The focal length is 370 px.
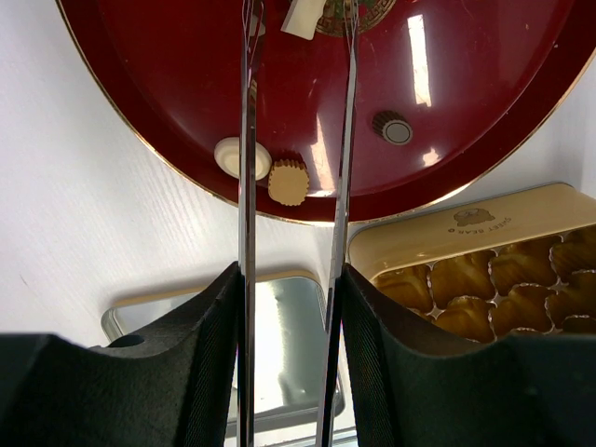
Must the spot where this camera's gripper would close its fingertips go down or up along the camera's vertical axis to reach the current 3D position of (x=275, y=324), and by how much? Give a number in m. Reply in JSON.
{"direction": "down", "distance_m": 0.069}

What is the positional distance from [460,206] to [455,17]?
0.128 meters

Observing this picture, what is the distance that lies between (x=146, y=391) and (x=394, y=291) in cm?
24.3

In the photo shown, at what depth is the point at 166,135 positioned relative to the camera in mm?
230

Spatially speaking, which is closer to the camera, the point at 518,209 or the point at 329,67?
the point at 329,67

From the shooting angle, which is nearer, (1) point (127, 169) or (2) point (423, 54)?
(2) point (423, 54)

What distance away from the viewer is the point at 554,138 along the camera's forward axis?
0.257m

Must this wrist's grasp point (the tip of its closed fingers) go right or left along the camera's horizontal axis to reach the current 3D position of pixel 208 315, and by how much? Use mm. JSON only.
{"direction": "left", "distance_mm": 19}

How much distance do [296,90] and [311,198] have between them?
0.241 feet

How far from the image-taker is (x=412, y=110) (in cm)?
24.0

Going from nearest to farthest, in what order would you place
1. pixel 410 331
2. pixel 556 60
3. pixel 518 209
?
pixel 410 331 → pixel 556 60 → pixel 518 209

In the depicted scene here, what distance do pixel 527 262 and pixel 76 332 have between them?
372 millimetres

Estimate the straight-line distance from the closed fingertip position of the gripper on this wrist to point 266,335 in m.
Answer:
0.197

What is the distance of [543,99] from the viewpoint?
0.226m

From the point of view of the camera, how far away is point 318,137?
0.246m

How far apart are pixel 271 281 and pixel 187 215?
0.085 m

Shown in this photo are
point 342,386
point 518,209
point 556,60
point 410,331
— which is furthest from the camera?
point 342,386

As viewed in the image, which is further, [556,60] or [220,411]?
[556,60]

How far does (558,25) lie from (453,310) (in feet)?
0.691

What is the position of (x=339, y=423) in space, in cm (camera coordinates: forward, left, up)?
(39.2, -4.4, -21.3)

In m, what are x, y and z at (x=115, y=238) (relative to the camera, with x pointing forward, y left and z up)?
(0.275, 0.139, -0.010)

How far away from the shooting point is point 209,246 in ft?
0.927

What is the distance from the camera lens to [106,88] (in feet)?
0.666

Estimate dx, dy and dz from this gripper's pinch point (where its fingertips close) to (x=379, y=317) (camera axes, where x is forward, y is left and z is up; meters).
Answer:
(-0.060, -0.023, -0.004)

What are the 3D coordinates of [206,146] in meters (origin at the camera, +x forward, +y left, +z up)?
(0.242, 0.061, 0.052)

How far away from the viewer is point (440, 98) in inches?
9.36

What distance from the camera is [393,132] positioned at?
22.9 centimetres
